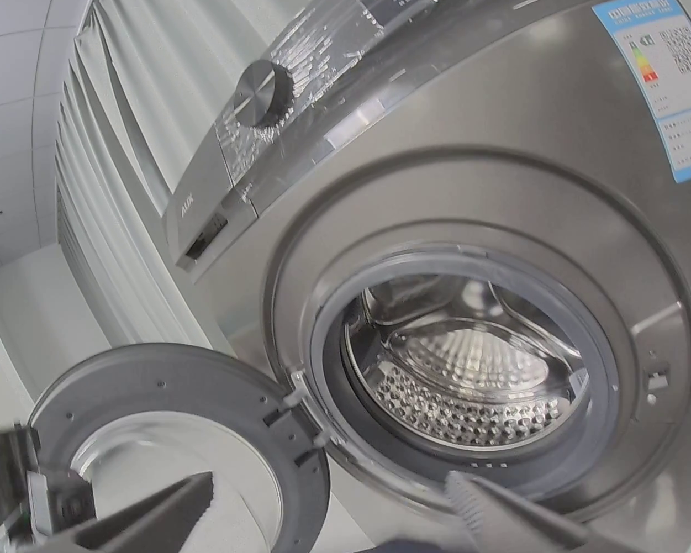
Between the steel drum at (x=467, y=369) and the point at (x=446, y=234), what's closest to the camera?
point at (x=446, y=234)
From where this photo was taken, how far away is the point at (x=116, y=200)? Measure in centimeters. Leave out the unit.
131.1
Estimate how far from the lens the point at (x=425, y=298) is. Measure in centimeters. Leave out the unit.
56.5
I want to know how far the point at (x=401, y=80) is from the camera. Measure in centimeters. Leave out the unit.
17.7
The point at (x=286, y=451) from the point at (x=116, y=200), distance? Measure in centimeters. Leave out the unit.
167.4
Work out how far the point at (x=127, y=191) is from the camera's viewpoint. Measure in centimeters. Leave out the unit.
120.6
